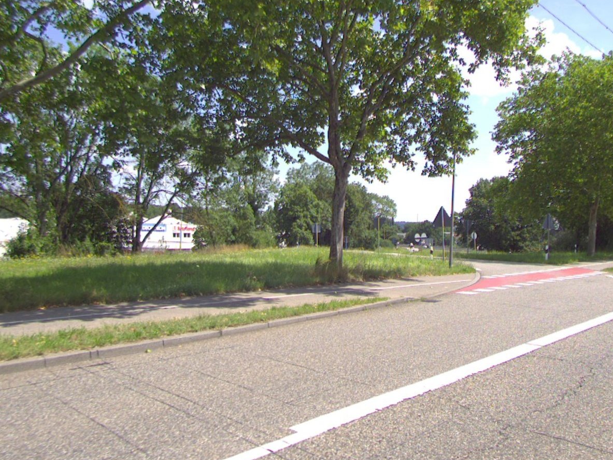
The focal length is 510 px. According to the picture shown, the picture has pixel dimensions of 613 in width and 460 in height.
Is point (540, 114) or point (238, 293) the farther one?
point (540, 114)

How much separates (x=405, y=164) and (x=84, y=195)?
30.2 meters

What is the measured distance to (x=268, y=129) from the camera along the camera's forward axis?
59.3 ft

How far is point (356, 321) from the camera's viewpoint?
9085 millimetres

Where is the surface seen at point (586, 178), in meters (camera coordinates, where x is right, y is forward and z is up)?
(21.43, 40.13, 3.78)

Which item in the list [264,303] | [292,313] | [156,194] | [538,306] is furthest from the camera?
[156,194]

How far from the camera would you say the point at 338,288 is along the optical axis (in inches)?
552

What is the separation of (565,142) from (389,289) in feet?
86.6

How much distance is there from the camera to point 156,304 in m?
10.2

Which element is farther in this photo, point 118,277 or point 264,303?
point 118,277

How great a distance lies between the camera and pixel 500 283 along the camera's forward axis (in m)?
17.1

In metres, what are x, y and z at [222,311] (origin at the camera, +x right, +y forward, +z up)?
(-1.52, 9.21, -1.41)

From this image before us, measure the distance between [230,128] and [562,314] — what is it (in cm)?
1141

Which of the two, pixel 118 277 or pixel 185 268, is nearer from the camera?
pixel 118 277

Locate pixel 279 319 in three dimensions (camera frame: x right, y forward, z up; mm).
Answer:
(-466, 8540, -1434)

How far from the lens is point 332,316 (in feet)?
31.6

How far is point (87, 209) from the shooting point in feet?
143

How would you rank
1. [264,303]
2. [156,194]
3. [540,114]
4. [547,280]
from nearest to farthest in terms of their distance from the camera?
1. [264,303]
2. [547,280]
3. [540,114]
4. [156,194]

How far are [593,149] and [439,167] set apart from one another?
67.7ft

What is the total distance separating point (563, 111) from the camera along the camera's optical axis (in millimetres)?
36665

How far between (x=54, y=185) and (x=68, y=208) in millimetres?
9839

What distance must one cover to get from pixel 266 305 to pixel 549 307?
6.16 m

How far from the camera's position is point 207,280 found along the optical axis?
519 inches
